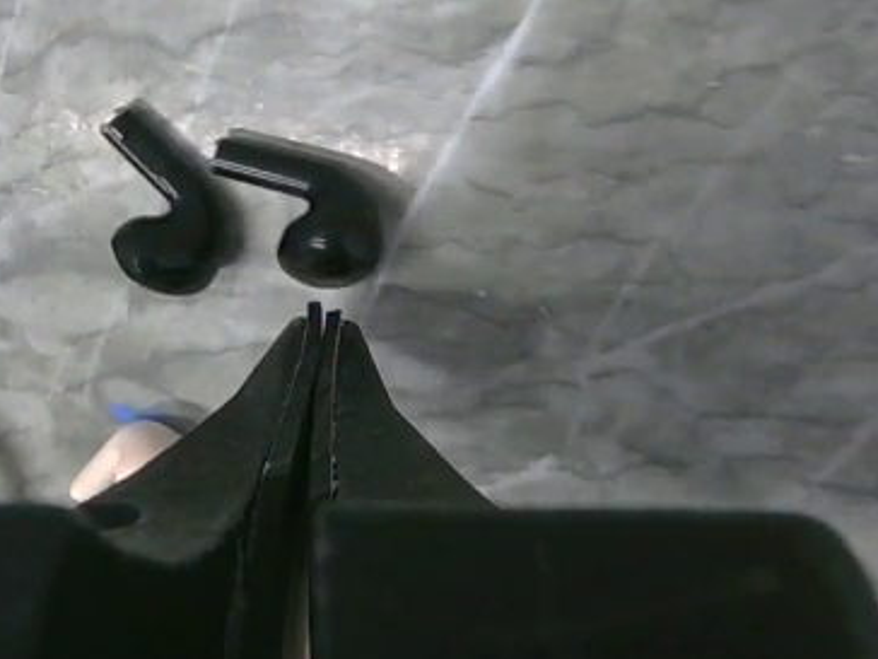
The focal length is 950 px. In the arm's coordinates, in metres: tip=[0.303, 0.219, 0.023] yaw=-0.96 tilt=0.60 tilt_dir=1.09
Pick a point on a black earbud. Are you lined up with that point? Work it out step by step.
Black earbud: pixel (331, 247)
Spot straight below the gripper: (345, 314)
Offset right in the picture ≈ 0.001 m
Offset up in the picture ≈ 0.015 m
Picture right, in the arm's axes = (cos(yaw), sin(yaw)) = (cos(-0.96), sin(-0.96)) = (0.574, -0.819)
Picture up, in the arm's axes = (-sin(yaw), cos(yaw)) = (0.819, 0.574)
Move = offset right * picture right + offset up * picture up = 0.001 * (0.574, -0.819) + 0.015 * (0.819, 0.574) = (0.013, 0.008) m
New position = tip + move = (0.303, 0.219) + (0.013, 0.008) = (0.316, 0.227) m
Length of the move = sqrt(0.013^2 + 0.008^2) = 0.015 m
Lined up (within 0.02 m)? 0.015 < 0.02, so yes
